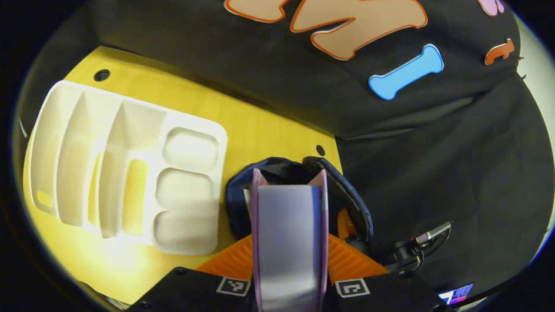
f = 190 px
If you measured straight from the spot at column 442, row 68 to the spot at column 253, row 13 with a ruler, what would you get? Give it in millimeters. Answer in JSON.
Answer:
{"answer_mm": 507}
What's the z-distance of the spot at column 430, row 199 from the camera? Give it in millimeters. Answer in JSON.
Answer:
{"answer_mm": 772}
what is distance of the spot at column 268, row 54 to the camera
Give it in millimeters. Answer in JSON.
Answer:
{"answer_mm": 370}
